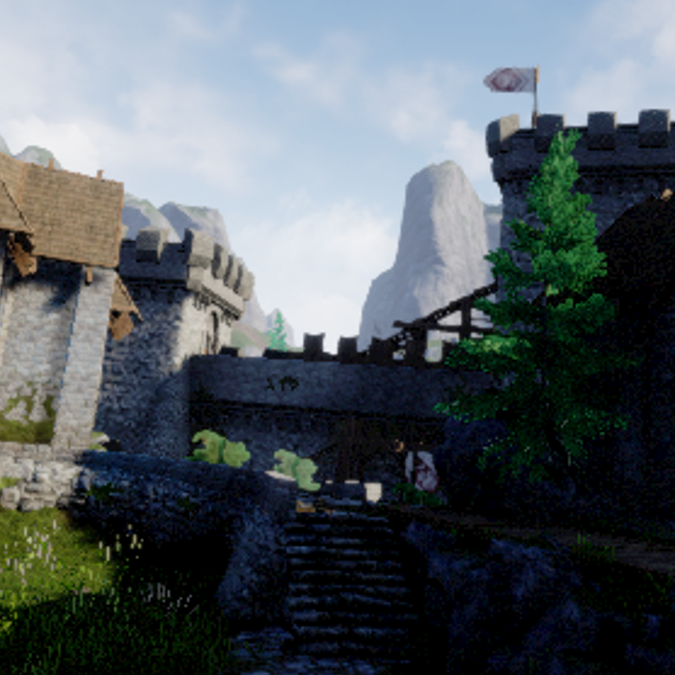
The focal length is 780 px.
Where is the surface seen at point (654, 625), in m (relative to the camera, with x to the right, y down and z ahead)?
(3.95, 3.53, 9.64)

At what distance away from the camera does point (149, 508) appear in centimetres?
2002

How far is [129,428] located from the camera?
145ft

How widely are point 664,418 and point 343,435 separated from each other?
22.5m

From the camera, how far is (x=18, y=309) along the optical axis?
2315 cm

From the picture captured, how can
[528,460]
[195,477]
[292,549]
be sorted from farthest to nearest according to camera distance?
1. [195,477]
2. [528,460]
3. [292,549]

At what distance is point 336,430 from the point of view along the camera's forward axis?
142 ft

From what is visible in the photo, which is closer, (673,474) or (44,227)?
(673,474)

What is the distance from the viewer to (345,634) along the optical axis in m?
13.6

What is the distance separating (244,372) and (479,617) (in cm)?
3335

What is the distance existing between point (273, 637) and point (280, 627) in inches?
25.0

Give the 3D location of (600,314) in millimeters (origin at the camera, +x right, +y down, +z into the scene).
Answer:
(6368, -591, 18251)

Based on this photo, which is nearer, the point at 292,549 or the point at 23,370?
the point at 292,549

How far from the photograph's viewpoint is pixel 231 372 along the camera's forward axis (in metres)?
45.1

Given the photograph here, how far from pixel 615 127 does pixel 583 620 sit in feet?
105

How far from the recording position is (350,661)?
13075mm

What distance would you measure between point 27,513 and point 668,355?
16.5m

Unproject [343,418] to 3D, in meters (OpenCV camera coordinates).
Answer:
(0.49, 4.30, 42.83)

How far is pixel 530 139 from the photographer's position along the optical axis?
39012 mm

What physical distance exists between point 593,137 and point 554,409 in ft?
78.5

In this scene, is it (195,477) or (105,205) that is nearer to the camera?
(195,477)

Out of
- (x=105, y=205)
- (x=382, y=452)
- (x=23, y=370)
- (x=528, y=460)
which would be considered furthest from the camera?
(x=382, y=452)

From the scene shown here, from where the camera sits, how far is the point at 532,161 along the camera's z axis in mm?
38811
